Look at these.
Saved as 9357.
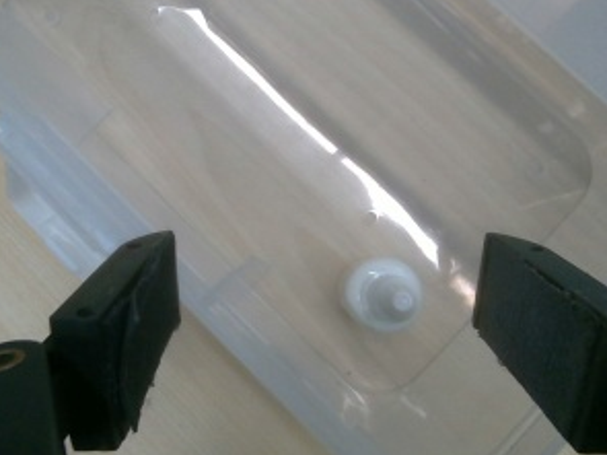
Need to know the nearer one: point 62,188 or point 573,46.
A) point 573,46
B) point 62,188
B)

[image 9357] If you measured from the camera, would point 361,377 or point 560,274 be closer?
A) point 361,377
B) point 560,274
B)

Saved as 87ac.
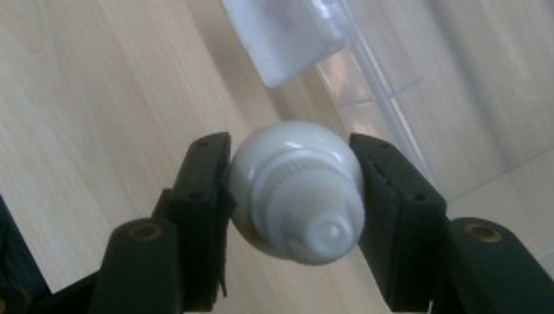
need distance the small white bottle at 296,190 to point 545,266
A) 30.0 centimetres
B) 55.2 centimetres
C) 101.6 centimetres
A)

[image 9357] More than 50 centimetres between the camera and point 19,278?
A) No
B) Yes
A)

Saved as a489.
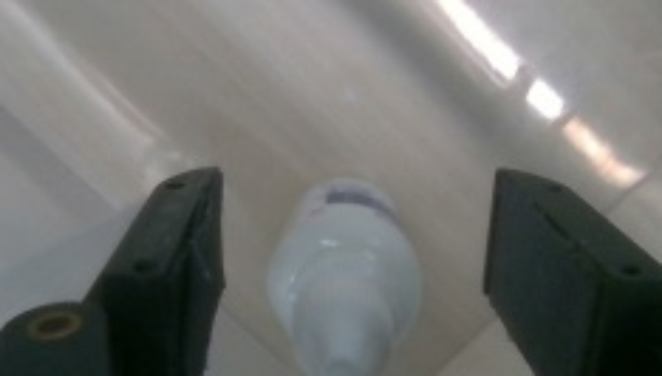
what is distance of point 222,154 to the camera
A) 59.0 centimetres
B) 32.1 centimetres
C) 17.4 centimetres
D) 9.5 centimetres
C)

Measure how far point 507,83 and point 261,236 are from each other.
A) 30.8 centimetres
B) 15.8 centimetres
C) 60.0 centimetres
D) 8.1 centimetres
D)

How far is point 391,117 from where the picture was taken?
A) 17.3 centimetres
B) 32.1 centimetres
A)

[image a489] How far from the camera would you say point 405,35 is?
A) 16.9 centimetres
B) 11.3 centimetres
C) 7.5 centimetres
A)

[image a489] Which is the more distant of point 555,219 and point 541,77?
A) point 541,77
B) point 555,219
A)

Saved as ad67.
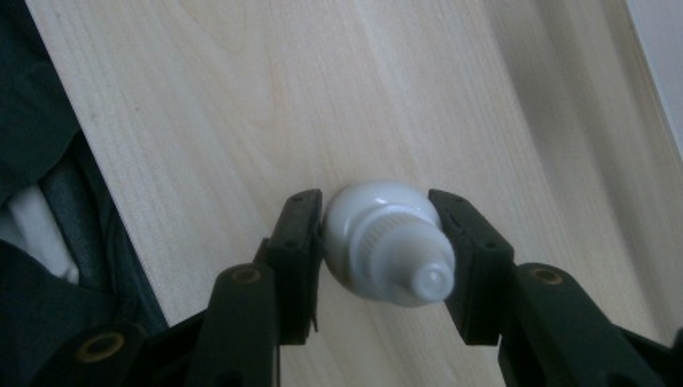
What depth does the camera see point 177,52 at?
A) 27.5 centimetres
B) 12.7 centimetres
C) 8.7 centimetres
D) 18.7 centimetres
B)

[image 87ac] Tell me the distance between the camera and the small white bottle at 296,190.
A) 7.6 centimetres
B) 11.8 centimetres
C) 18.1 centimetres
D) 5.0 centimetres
A)

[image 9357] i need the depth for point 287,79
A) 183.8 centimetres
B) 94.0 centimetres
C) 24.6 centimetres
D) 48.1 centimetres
C)

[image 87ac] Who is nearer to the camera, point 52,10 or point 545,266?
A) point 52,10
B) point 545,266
A)

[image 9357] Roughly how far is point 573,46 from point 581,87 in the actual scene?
2.4 centimetres.

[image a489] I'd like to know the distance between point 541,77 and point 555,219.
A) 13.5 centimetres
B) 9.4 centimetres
B)

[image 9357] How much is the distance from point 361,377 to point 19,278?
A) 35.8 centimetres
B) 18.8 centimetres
B)

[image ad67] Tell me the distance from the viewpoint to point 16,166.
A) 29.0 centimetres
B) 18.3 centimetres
B)

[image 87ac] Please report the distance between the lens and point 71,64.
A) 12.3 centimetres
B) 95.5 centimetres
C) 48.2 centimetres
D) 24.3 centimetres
D)

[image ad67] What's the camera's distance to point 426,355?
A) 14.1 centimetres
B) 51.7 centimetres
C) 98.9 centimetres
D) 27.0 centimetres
A)

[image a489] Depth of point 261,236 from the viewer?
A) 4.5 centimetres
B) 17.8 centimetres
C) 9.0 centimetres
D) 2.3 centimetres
B)

